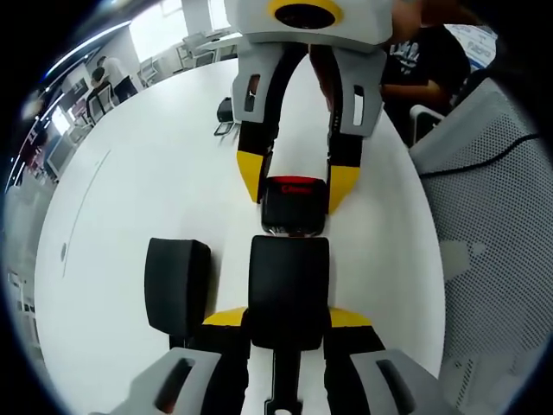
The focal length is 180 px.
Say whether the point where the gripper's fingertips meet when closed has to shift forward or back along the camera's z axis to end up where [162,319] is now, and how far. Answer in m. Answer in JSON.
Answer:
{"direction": "back", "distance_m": 0.020}

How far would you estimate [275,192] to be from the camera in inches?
5.38

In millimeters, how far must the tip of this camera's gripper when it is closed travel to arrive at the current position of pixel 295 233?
53

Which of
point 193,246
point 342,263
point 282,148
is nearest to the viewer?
point 193,246

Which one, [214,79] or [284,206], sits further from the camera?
[214,79]

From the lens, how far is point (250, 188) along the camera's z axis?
0.467ft

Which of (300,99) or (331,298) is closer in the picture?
(331,298)

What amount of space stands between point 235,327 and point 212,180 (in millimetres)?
143

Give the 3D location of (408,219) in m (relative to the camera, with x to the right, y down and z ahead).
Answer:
(0.117, -0.001, 0.148)

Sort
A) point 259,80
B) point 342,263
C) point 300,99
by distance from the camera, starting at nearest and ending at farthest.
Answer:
point 259,80, point 342,263, point 300,99

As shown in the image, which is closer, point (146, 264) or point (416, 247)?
point (146, 264)

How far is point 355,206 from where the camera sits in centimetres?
15.5

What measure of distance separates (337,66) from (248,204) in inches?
5.10

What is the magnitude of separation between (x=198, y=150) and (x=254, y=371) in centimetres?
23.4

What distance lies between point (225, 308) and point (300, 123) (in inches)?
8.47

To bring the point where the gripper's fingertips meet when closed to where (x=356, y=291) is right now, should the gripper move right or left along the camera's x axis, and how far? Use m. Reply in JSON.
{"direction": "right", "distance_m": 0.050}

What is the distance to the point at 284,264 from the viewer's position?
106 millimetres

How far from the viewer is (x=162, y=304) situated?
98 mm

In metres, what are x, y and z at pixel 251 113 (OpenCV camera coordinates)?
(-0.023, -0.072, 0.107)

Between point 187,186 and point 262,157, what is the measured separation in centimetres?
10.0

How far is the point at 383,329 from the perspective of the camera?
110mm

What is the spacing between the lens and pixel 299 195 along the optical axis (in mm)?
135

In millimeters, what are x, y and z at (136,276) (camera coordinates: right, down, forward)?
(-148, 55, 130)

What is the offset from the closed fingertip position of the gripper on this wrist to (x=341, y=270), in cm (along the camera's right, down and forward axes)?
(3.9, -2.0, 1.7)

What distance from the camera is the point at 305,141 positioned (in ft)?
0.627

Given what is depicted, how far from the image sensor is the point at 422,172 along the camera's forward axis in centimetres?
18.3

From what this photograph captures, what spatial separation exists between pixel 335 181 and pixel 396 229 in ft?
0.251
